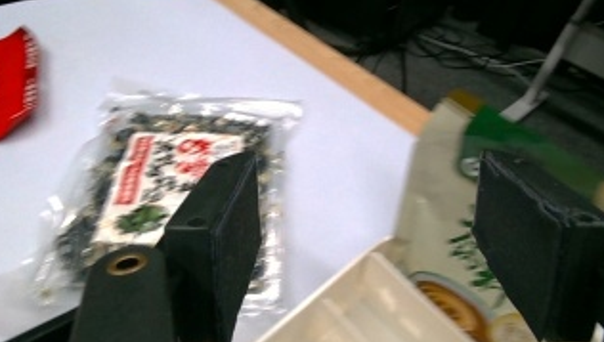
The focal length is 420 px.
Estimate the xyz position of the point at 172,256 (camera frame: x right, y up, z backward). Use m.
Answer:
(-0.021, -0.014, -0.070)

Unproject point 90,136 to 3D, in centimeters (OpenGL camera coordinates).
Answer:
(-19.7, 3.3, -40.2)

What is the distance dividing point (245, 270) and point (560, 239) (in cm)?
5.9

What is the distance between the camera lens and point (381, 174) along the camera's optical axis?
0.406 metres

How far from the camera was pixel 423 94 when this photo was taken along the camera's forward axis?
1628mm

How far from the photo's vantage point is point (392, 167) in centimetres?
41.4

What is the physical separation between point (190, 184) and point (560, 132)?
1.632 m

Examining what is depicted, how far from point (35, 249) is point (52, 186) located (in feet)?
0.198

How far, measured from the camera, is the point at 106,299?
6.0 cm

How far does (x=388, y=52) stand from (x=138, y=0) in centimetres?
140.3

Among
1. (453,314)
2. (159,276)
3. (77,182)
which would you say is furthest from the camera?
(77,182)

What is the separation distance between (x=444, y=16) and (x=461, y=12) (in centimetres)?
8.7

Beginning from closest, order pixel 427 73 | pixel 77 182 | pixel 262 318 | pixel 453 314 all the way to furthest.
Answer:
pixel 453 314 < pixel 262 318 < pixel 77 182 < pixel 427 73

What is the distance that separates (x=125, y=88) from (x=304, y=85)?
19.5 centimetres

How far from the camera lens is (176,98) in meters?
0.448

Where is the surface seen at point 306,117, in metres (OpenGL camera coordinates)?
(0.006, 0.058, -0.450)

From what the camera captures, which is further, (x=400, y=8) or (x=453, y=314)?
(x=400, y=8)

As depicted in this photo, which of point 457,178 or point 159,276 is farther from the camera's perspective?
point 457,178

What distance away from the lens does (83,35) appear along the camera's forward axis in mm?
510

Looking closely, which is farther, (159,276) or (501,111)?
(501,111)

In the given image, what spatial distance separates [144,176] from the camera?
1.162 ft

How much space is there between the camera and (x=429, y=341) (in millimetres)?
262

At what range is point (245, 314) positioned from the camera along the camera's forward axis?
302 mm
